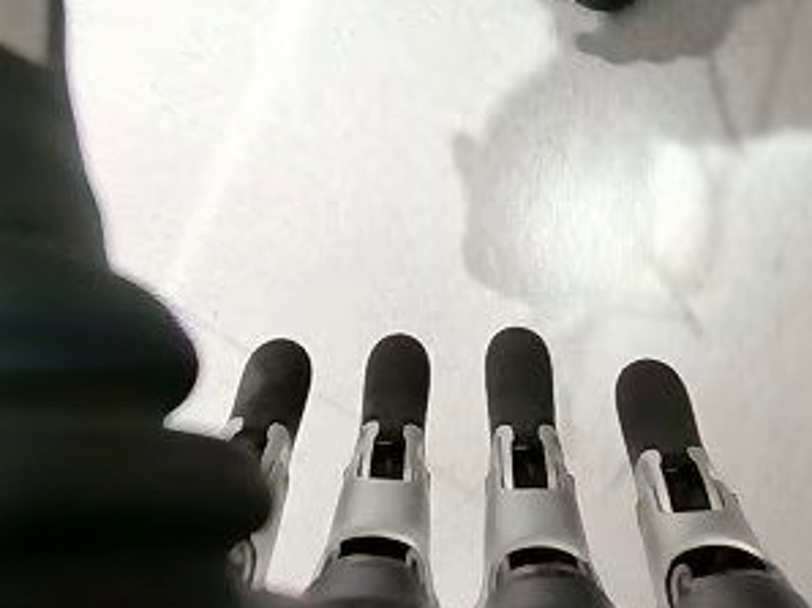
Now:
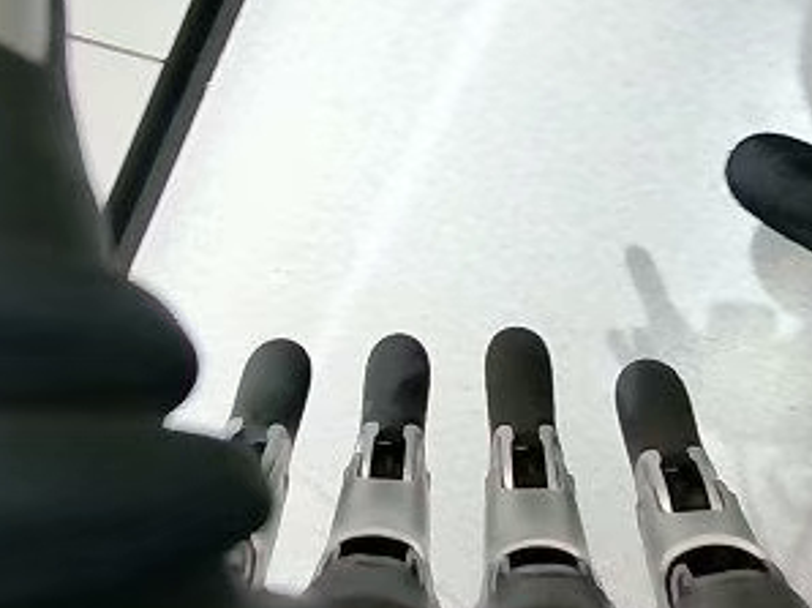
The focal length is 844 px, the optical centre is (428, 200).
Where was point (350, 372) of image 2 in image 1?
[266, 230]
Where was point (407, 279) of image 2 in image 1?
[335, 117]
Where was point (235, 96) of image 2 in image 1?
out of view
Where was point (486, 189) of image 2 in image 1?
[432, 6]
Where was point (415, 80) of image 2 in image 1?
out of view
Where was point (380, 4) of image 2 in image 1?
out of view
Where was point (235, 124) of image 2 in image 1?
out of view
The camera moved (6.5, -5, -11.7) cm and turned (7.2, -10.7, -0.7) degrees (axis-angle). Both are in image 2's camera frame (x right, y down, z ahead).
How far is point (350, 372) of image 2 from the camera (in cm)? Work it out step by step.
Same point in image 1: (266, 230)
Lens distortion: small
Corrected for the turn = (266, 230) rotated by (-7.2, 10.7, 0.7) degrees = (424, 335)
Parallax in x = 424 - 350 = 74 px
Pixels from centre = 424 - 428 = -4 px
Depth = (focal length * move right - pixels from centre * move ahead) / parallax = (844 * 6.5 - (-4) * (-11.7)) / 74 = (5486 - 46.8) / 74 = 5439.2 / 74 = 73.5 cm
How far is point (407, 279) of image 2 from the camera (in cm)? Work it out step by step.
Same point in image 1: (335, 117)
Lens distortion: small
Corrected for the turn = (335, 117) rotated by (-7.2, 10.7, 0.7) degrees = (494, 224)
Parallax in x = 494 - 407 = 87 px
Pixels from centre = 494 - 428 = 66 px
Depth = (focal length * move right - pixels from centre * move ahead) / parallax = (844 * 6.5 - 66 * (-11.7)) / 87 = (5486 - (-772.2)) / 87 = 6258.2 / 87 = 71.9 cm
